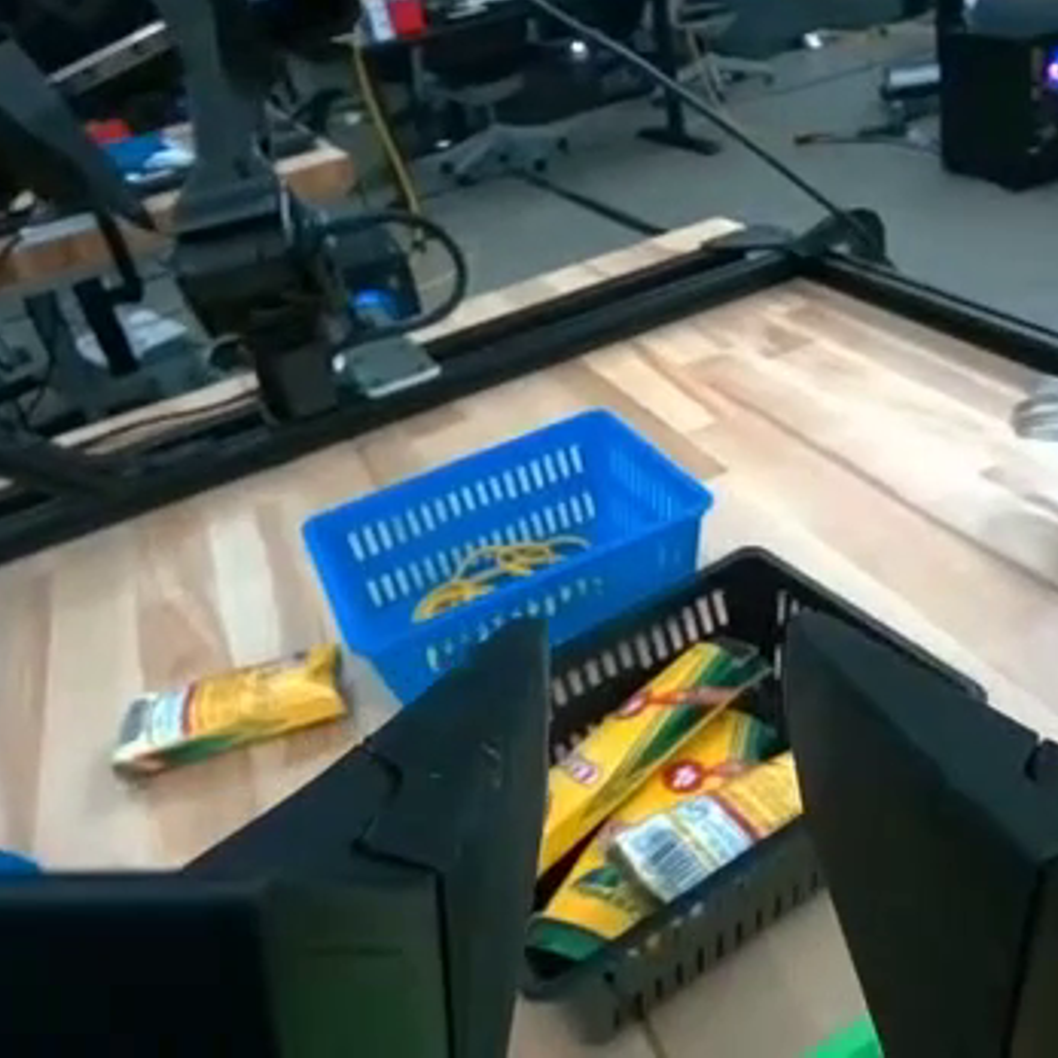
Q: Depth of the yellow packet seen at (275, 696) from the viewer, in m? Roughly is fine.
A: 0.40 m.
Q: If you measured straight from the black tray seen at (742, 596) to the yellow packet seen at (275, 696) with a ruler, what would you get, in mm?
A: 193 mm.
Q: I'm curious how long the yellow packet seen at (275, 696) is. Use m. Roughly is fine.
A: 0.09 m.
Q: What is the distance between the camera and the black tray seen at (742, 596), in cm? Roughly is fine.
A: 37 cm.
